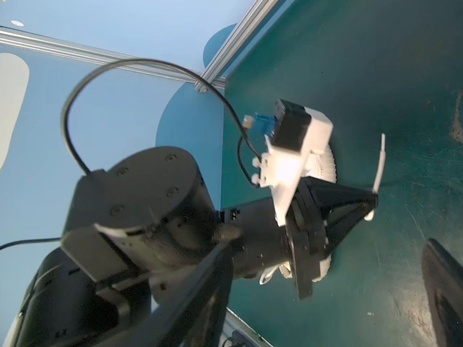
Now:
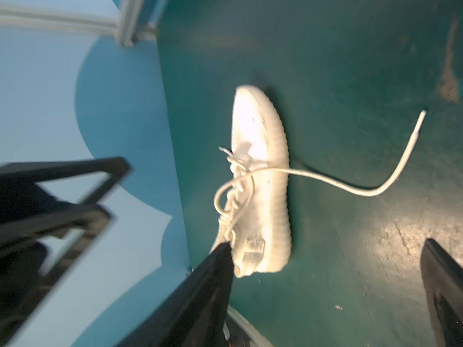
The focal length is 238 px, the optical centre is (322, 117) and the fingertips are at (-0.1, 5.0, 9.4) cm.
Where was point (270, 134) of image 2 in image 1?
[323, 162]
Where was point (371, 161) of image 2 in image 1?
[403, 184]
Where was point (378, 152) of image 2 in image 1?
[409, 177]
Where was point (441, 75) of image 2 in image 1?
[452, 125]
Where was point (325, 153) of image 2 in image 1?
[367, 178]
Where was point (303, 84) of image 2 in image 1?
[352, 127]
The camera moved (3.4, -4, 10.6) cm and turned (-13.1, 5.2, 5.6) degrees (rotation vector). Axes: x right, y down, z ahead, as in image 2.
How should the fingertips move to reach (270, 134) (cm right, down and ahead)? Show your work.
In image 1: (323, 162)
Lens distortion: small
Without the rotation = (323, 162) rotated by (13.1, -5.2, -5.6) degrees = (303, 108)
Parallax in x = 303 - 270 = 33 px
Pixels from centre = 303 - 322 = -19 px
Depth = (focal length × move right - pixels from centre × move ahead) / parallax = (238 × 3.4 - (-19) × 10.6) / 33 = (809.2 - (-201.4)) / 33 = 1010.6 / 33 = 30.6 cm
Right of the camera ≈ -6.7 cm
Down from the camera ≈ 2.0 cm
From the fingertips = (right, down, depth) - fingertips = (-6.7, 2.0, 30.6) - (-0.1, 5.0, 9.4) = (-6.6, -3.0, 21.2) cm
If I closed now, would that point be between the fingertips? no
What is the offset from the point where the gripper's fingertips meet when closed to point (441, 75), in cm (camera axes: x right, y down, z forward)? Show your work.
In image 1: (452, 125)
Lens distortion: small
Without the rotation = (452, 125) rotated by (13.1, -5.2, -5.6) degrees = (425, 59)
Parallax in x = 425 - 441 = -16 px
Pixels from centre = 425 - 322 = 103 px
Depth = (focal length × move right - pixels from centre × move ahead) / parallax = (238 × 3.4 - 103 × 10.6) / (-16) = (809.2 - 1091.8) / (-16) = -282.6 / (-16) = 17.7 cm
Right of the camera ≈ 8.8 cm
Down from the camera ≈ -2.9 cm
From the fingertips = (right, down, depth) - fingertips = (8.8, -2.9, 17.7) - (-0.1, 5.0, 9.4) = (8.9, -7.9, 8.3) cm
If I closed now, would that point be between the fingertips? no
